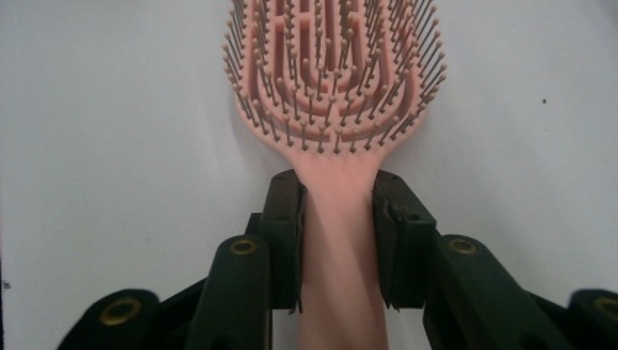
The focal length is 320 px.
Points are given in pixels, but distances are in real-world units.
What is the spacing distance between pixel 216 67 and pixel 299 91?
0.176ft

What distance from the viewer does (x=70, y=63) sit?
128mm

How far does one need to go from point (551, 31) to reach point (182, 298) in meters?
0.17

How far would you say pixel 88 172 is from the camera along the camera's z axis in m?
0.12

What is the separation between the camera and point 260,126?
91mm

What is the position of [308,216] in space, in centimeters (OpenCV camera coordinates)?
(0.0, 1.1, 8.3)

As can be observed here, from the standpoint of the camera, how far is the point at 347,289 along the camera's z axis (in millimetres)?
79

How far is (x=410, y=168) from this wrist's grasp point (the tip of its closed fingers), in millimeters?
30

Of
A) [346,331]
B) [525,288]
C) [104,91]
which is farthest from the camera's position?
[104,91]

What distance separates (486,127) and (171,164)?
117mm

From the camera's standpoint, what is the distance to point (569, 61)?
12.5 centimetres

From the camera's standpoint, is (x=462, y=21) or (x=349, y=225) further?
(x=462, y=21)

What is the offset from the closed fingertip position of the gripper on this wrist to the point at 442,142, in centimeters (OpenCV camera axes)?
(4.1, -2.1, 0.4)

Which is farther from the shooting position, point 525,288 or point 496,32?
point 496,32

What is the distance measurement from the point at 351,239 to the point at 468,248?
27 millimetres

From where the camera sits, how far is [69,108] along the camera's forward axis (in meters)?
0.12

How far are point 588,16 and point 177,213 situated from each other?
0.597 ft

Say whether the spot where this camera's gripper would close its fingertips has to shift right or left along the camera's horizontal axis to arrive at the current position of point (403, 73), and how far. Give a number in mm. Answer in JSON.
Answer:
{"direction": "right", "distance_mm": 18}

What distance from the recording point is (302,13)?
0.09 m

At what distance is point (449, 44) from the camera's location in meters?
0.13

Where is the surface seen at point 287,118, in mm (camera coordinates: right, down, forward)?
(-5, -16, 86)

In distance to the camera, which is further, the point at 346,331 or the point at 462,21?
the point at 462,21

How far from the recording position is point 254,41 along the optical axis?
92mm

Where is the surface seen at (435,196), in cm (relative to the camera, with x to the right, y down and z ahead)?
(4.5, 0.7, 11.0)

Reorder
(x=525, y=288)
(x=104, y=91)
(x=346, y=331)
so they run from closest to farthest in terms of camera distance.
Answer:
(x=346, y=331) < (x=525, y=288) < (x=104, y=91)

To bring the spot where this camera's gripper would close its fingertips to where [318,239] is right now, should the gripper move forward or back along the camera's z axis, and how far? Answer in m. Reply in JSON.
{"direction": "back", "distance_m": 0.031}

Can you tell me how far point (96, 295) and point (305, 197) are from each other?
0.261 ft
